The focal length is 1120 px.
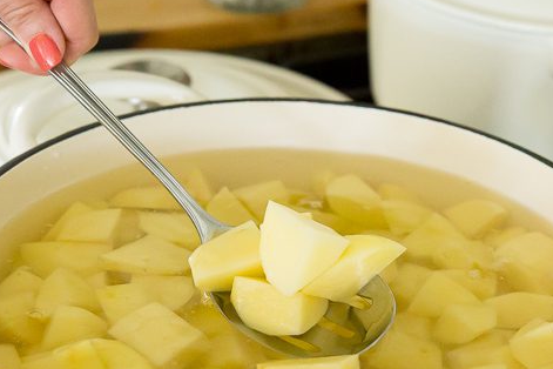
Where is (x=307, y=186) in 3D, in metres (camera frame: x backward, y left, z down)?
(-0.64, -0.02, 0.00)

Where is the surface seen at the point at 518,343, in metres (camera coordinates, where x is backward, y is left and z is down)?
(-0.51, -0.11, 0.07)

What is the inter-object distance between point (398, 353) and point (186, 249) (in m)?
0.13

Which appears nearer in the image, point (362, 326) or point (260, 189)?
point (362, 326)

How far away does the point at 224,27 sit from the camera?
940 millimetres

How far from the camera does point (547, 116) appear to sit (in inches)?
29.4

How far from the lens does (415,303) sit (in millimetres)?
539

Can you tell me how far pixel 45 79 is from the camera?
777 millimetres

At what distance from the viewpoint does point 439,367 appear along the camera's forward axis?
0.50 meters

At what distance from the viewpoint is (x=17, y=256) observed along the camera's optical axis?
0.56 metres

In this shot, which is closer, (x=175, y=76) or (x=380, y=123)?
(x=380, y=123)

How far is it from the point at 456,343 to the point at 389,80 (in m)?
0.33

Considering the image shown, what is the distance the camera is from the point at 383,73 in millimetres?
822

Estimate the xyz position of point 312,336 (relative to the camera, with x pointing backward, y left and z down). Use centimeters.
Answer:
(-52, -2, 7)

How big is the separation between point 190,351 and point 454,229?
17 cm

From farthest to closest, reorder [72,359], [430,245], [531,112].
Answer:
1. [531,112]
2. [430,245]
3. [72,359]

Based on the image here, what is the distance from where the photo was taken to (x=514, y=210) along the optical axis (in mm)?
599

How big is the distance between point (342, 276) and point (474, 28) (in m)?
0.30

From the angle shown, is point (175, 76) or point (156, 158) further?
point (175, 76)

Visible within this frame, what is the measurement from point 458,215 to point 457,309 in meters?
0.09

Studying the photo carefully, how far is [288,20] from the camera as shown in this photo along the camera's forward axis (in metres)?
0.96

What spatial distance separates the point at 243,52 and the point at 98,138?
42 centimetres

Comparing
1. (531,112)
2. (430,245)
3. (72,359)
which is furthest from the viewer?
(531,112)
